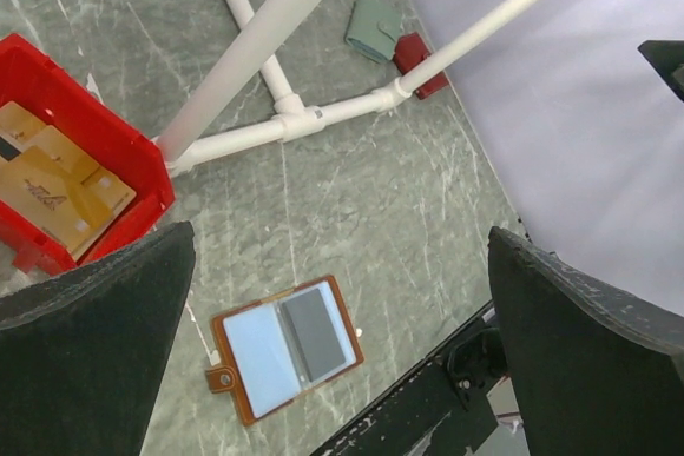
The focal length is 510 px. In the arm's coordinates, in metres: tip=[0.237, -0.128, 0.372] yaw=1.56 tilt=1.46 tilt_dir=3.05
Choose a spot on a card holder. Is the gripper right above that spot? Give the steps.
Card holder: pixel (285, 341)
Spot straight below the gripper: (67, 383)
Error right in the picture ≈ 0.187 m
Error up in the picture ≈ 0.061 m
Picture right, in the arm's axes = (cos(yaw), sin(yaw)) = (cos(1.56), sin(1.56)) = (0.011, 1.000)
Picture up, in the arm's axes = (-sin(yaw), cos(yaw)) = (-1.000, 0.011)
Move = error right · picture right + error up · picture up = 0.187 · (0.011, 1.000) + 0.061 · (-1.000, 0.011) = (-0.059, 0.188) m
New position = tip + move = (0.237, -0.128) + (-0.059, 0.188) = (0.178, 0.060) m
Length of the move = √((-0.059)² + 0.188²) = 0.197 m
Lined up (within 0.02 m)? 0.197 ≥ 0.02, so no
